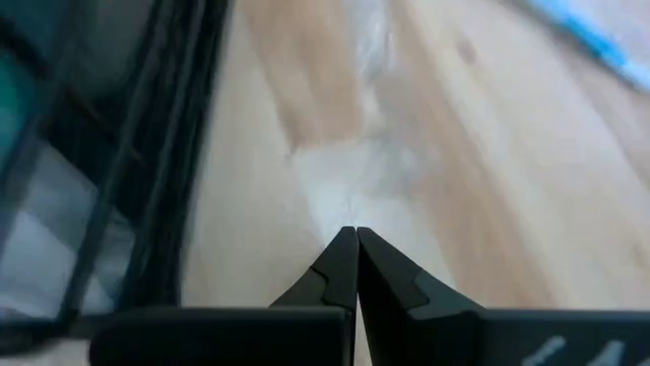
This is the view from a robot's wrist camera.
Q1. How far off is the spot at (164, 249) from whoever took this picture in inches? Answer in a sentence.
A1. By my estimate, the spot at (164, 249) is 4.3 in from the camera.

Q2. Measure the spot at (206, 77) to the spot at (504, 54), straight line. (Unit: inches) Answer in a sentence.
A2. The straight-line distance between the spot at (206, 77) and the spot at (504, 54) is 5.7 in.

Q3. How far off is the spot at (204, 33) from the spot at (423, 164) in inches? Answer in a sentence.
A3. A straight line from the spot at (423, 164) to the spot at (204, 33) would be 4.1 in long.

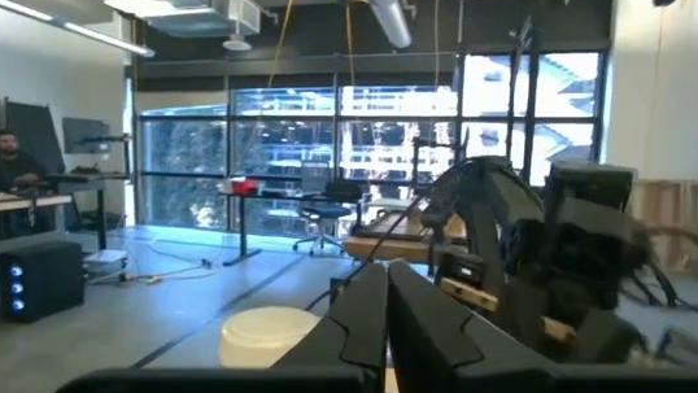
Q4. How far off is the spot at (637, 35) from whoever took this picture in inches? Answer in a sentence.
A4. By my estimate, the spot at (637, 35) is 151.5 in from the camera.

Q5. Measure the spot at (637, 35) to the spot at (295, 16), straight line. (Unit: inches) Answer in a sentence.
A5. The straight-line distance between the spot at (637, 35) and the spot at (295, 16) is 133.6 in.

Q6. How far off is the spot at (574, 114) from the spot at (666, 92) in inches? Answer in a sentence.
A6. A straight line from the spot at (666, 92) to the spot at (574, 114) would be 30.1 in long.

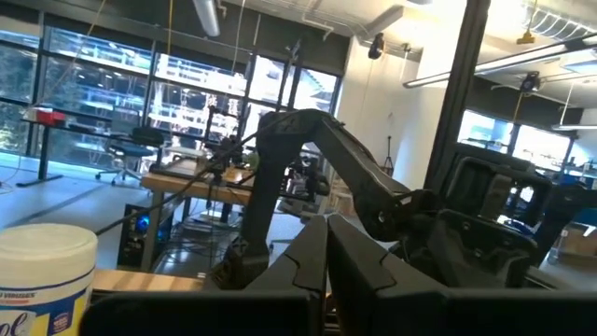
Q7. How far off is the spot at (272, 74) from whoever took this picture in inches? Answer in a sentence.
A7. By my estimate, the spot at (272, 74) is 172.1 in from the camera.

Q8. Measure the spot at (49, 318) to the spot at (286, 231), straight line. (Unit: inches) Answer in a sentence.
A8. The straight-line distance between the spot at (49, 318) and the spot at (286, 231) is 124.7 in.

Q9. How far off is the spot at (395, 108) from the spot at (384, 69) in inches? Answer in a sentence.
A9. A straight line from the spot at (384, 69) to the spot at (395, 108) would be 24.2 in long.

